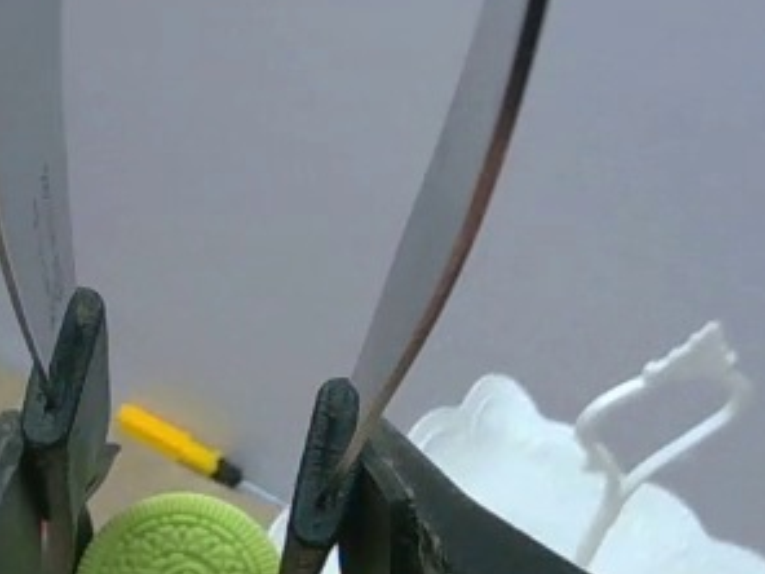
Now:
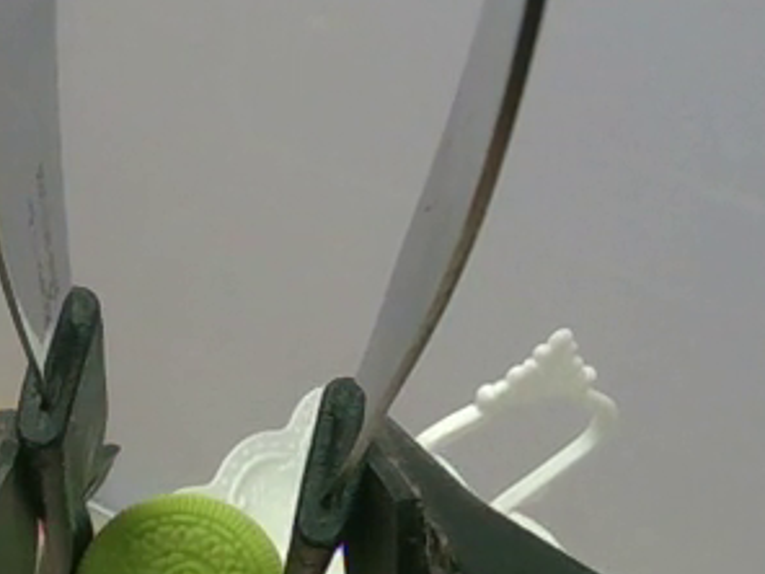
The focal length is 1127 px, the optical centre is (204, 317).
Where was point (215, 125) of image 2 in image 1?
[382, 144]
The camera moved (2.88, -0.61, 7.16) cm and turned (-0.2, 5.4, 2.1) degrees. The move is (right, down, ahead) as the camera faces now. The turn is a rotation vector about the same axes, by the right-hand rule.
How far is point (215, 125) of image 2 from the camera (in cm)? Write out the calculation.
Match in image 1: (382, 144)
Lens distortion: small
Corrected for the turn = (382, 144) rotated by (0.2, -5.4, -2.1) degrees = (268, 137)
Shift in x = 268 - 215 = 53 px
Pixels from centre = 268 - 204 = 64 px
Depth = (focal length * move right - pixels from centre * move ahead) / shift = (1127 * 2.88 - 64 * 7.16) / 53 = (3245.76 - 458.24) / 53 = 2787.52 / 53 = 52.6 cm
